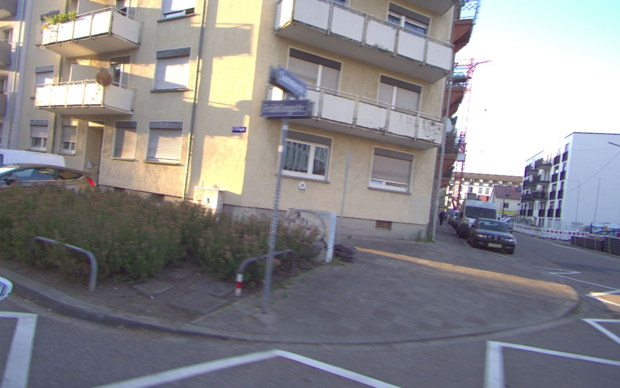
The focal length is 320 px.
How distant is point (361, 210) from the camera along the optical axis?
1281cm

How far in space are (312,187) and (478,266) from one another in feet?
19.7

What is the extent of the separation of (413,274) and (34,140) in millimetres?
21354

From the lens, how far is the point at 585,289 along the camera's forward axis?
8556 mm

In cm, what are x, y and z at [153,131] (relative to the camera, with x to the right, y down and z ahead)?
(-658, -287, 1329)

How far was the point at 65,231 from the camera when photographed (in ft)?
16.2

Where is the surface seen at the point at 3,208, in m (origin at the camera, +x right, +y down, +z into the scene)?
(-5.37, 0.10, 5.55)

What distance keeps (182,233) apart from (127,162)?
391 inches

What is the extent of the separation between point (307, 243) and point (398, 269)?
7.95 ft

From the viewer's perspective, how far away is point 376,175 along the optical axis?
13.1 metres

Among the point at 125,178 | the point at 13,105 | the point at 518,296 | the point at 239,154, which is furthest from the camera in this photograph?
the point at 13,105

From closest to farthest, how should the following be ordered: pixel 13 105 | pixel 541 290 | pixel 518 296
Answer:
pixel 518 296
pixel 541 290
pixel 13 105

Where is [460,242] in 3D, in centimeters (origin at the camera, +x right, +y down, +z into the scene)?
(787, 204, 1679)

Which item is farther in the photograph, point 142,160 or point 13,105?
point 13,105

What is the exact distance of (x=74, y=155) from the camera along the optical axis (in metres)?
15.7

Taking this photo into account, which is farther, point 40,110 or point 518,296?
point 40,110

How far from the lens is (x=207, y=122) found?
11.9m

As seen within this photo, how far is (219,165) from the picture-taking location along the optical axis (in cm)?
1154

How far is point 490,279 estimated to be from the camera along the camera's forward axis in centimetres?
767

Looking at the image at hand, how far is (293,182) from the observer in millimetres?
11724

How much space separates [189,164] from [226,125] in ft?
7.03

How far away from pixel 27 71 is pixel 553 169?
68882mm

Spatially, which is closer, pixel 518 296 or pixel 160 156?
pixel 518 296
